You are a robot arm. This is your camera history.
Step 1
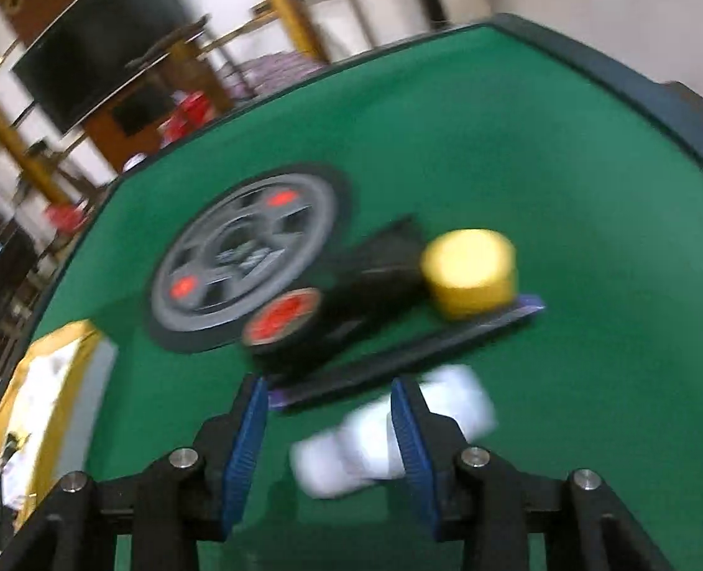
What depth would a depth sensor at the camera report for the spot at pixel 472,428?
15.8 centimetres
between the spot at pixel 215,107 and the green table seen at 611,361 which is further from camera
The spot at pixel 215,107
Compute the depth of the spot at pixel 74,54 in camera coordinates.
151.2 centimetres
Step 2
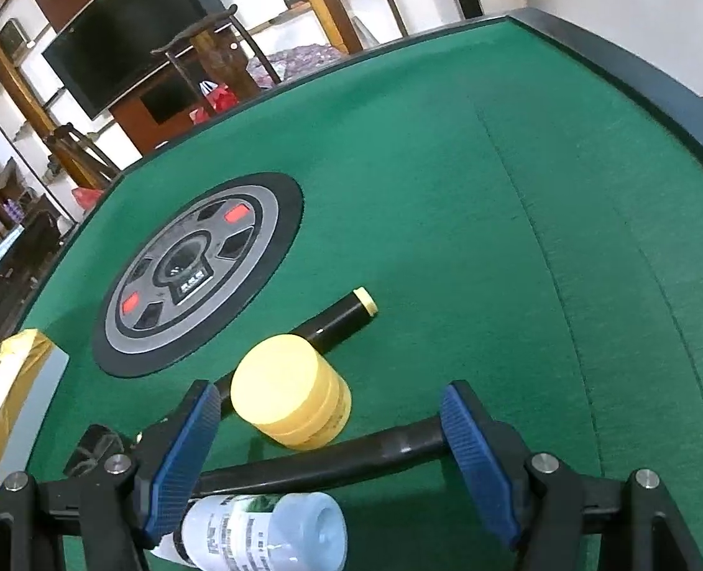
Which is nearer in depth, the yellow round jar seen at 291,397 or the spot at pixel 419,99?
The yellow round jar seen at 291,397
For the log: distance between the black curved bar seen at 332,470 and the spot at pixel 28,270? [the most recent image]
199.8 centimetres
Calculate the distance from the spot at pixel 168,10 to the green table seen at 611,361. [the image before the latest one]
230.1 centimetres
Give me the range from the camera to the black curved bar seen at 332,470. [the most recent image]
12.5 centimetres
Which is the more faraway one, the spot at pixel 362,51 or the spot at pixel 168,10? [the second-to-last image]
The spot at pixel 362,51
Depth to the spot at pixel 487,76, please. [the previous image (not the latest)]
38.6 centimetres
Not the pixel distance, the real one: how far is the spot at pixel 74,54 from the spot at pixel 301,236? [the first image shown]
240.6 centimetres
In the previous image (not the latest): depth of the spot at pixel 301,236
30.5 centimetres
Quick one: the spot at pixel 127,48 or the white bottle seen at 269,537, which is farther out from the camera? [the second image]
The spot at pixel 127,48
